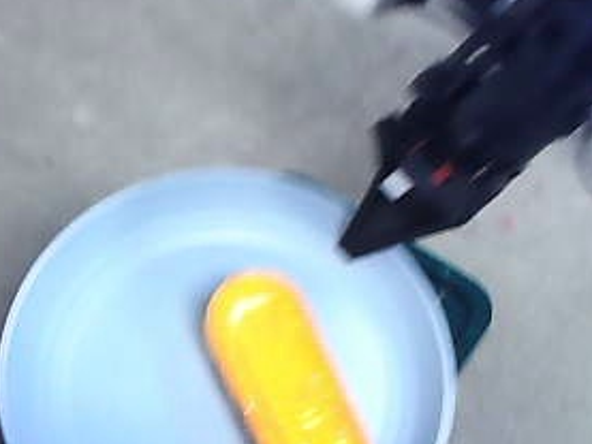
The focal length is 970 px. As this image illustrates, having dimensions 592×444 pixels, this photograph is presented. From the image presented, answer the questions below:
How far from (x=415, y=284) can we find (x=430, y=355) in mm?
38

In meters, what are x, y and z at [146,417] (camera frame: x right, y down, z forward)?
(-0.068, 0.089, 0.448)

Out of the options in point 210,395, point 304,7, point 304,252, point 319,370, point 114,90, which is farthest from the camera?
point 304,7

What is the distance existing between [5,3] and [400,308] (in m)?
0.374

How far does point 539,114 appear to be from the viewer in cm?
38.1

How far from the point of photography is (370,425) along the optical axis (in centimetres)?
45.6

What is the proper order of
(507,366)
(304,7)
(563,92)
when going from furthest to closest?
(304,7) → (507,366) → (563,92)

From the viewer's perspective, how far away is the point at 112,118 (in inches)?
24.93

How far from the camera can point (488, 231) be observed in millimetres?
595

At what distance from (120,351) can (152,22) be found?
0.991 ft

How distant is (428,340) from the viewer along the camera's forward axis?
468mm

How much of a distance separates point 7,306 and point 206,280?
0.443ft

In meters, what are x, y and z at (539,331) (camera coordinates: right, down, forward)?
(0.142, 0.064, 0.552)

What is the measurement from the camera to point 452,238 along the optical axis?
0.590 m

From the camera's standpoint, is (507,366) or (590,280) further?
(590,280)

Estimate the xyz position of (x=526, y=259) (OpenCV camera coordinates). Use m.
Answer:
(0.141, 0.023, 0.584)

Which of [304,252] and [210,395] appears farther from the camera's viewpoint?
[304,252]

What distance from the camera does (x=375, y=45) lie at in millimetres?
687

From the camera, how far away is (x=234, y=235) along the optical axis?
490 mm

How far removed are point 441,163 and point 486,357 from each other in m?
0.175

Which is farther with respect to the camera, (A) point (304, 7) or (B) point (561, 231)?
(A) point (304, 7)

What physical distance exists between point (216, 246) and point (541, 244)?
21.8 centimetres

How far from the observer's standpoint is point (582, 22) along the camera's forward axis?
0.354 metres
